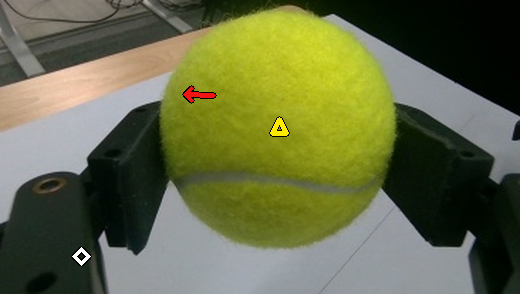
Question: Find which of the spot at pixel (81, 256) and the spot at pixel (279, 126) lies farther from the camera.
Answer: spot at pixel (279, 126)

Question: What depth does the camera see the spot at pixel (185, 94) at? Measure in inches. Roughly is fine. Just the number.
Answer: 3

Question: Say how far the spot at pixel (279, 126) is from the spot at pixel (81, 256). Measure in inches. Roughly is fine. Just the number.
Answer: 2

